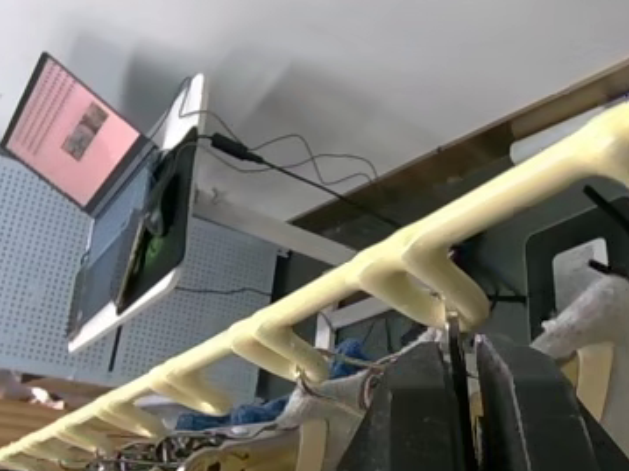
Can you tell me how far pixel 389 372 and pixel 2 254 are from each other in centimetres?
161.5

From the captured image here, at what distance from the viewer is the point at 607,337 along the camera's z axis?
107 mm

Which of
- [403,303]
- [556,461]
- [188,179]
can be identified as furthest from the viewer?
[188,179]

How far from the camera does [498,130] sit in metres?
1.366

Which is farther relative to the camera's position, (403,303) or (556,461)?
(403,303)

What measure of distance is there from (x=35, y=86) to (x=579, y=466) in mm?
1361

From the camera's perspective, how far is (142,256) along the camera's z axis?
1.169m

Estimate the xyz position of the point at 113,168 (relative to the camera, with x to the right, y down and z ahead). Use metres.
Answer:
(-0.374, -0.123, 1.351)

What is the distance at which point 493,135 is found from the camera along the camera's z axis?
1.381 meters

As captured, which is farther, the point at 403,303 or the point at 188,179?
the point at 188,179

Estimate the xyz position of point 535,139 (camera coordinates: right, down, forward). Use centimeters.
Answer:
(43.5, -19.1, 132.4)

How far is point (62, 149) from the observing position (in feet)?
4.523

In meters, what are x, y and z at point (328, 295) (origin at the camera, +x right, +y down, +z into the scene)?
(0.002, 0.010, 0.115)

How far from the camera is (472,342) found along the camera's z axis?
10.7cm

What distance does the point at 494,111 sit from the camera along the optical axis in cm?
132.3

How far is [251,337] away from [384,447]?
5.5 centimetres

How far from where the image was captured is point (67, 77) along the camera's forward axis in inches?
49.15

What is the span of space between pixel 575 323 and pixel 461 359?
0.025m

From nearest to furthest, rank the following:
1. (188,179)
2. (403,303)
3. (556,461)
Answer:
(556,461)
(403,303)
(188,179)

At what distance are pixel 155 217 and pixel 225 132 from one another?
189 millimetres

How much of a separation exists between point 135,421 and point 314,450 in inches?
2.41

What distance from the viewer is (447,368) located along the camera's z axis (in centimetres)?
8.4
